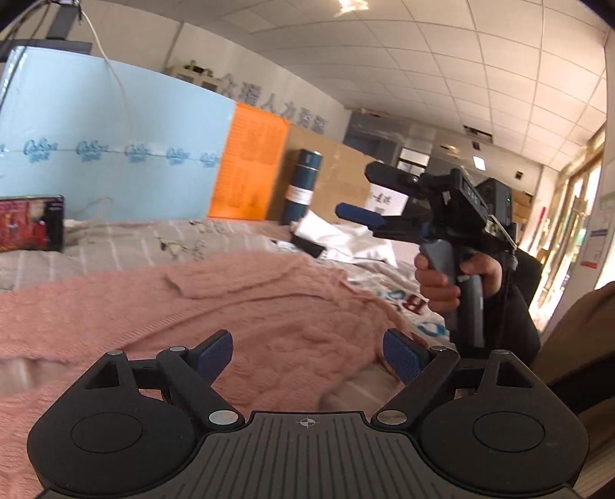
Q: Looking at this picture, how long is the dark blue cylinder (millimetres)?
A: Estimated 195mm.
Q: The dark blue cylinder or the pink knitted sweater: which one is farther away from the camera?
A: The dark blue cylinder, by depth.
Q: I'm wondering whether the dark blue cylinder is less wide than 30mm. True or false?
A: false
